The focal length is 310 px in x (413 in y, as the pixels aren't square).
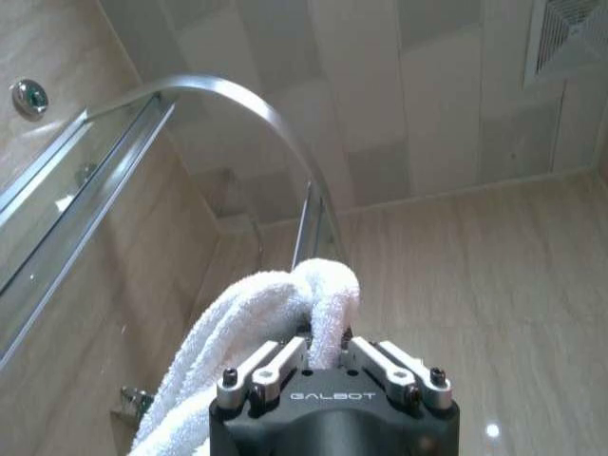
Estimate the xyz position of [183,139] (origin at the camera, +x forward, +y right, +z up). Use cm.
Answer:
(157.4, -62.4, 35.1)

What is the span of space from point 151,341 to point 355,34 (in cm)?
130.7

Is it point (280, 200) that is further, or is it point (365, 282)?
point (280, 200)

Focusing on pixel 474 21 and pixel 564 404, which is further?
pixel 474 21

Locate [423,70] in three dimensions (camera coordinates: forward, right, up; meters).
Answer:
(1.247, 0.475, 0.487)

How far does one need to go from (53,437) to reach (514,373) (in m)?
1.51

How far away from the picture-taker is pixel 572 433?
2.902ft

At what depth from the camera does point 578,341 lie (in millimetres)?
1008

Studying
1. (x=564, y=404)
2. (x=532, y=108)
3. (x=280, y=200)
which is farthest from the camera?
(x=280, y=200)

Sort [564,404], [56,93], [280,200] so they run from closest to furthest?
[564,404], [56,93], [280,200]

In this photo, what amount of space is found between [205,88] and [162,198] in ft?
2.23

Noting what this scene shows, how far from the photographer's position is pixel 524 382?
99.0cm

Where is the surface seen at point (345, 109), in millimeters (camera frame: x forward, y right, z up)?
(1379, 175, 406)

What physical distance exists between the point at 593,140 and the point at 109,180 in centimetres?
179.3

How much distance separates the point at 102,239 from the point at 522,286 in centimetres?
162.8

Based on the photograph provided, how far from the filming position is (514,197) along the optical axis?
1.40 meters

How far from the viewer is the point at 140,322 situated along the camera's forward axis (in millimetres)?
1328

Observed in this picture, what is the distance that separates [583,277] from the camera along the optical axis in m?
1.11

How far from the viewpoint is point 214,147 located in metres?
1.58

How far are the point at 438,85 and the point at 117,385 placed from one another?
5.155 feet

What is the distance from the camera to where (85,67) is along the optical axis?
1.21 m

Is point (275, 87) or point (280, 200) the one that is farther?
point (280, 200)

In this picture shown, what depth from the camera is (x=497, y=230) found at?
1.33 metres
